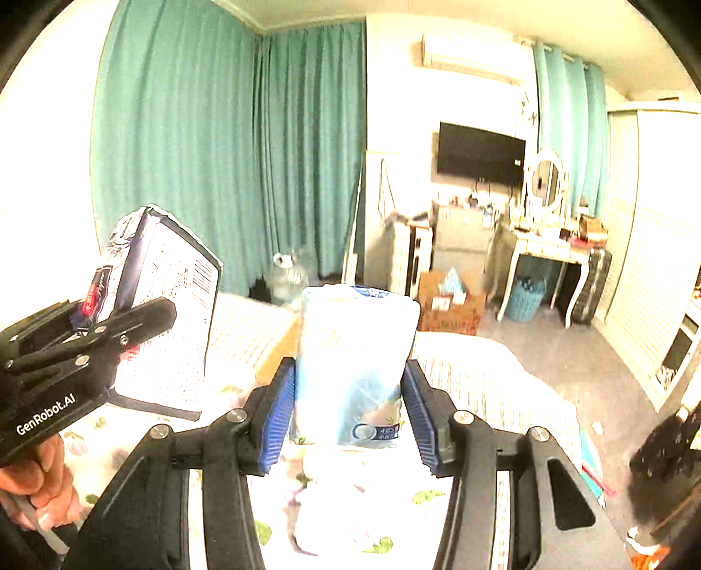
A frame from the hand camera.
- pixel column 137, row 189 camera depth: 0.912 m.
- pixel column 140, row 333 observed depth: 0.098 m.
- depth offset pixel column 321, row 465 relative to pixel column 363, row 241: -1.886 m.
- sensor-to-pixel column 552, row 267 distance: 1.859 m.
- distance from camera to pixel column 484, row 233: 1.662 m.
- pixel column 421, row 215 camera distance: 1.716 m.
